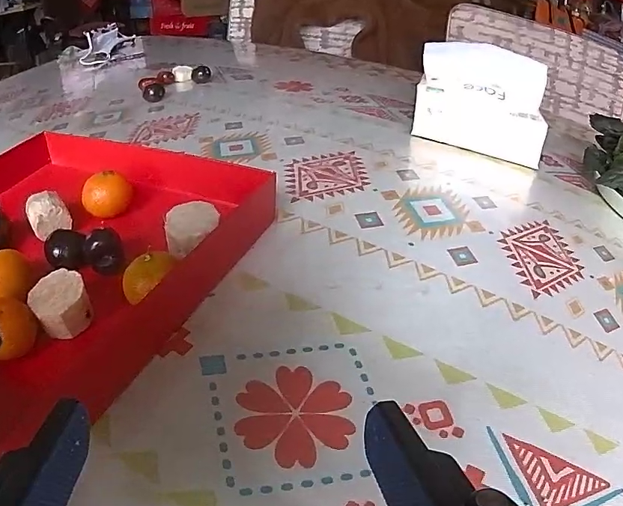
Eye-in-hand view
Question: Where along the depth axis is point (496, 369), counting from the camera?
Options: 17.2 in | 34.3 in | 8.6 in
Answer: 8.6 in

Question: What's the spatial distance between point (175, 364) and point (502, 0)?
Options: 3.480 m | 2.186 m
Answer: 3.480 m

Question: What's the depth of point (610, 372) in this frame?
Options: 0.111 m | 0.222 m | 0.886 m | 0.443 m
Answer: 0.222 m

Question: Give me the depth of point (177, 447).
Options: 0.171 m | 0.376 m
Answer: 0.171 m

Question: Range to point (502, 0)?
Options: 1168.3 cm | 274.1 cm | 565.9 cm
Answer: 274.1 cm

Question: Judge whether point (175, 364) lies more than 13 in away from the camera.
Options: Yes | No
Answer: No

